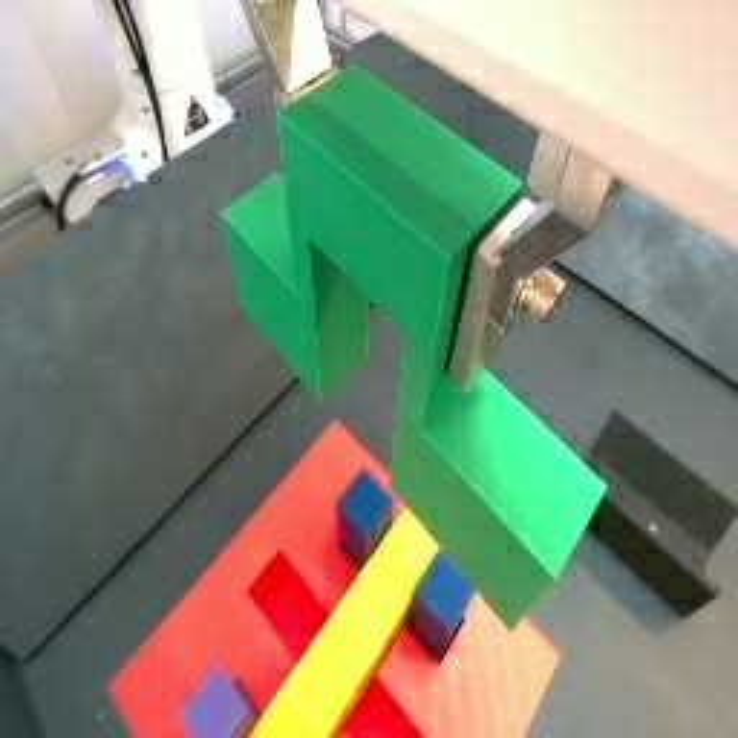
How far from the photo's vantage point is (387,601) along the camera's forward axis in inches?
12.49

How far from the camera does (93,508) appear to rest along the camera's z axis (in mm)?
392

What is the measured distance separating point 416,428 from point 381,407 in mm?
331

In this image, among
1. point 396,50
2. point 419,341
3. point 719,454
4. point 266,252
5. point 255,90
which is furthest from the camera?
point 255,90

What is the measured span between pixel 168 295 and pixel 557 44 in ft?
1.37

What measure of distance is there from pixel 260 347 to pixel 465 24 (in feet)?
1.39

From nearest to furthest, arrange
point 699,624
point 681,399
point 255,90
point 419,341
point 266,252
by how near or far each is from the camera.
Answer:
point 419,341
point 266,252
point 699,624
point 681,399
point 255,90

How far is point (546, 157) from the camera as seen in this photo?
0.10 meters

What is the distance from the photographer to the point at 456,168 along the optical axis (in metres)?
0.13

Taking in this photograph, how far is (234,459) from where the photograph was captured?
461mm

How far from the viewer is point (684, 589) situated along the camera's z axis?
37.3cm

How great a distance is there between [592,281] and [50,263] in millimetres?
593

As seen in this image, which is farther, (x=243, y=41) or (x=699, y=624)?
(x=243, y=41)

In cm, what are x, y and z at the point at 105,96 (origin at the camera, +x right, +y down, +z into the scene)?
(-42.1, -34.2, 73.8)

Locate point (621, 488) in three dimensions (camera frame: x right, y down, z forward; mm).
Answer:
(257, 86, 441)

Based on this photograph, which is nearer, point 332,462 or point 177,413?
point 332,462

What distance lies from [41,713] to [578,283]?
65.0 centimetres

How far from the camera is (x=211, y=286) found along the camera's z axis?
44.7 cm

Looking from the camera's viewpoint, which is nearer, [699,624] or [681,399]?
[699,624]

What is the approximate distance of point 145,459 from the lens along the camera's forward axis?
0.41 m

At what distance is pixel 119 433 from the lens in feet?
1.32

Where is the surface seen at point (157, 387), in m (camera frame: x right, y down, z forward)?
(-0.189, 0.011, 0.420)

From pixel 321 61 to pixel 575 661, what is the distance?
0.39 metres
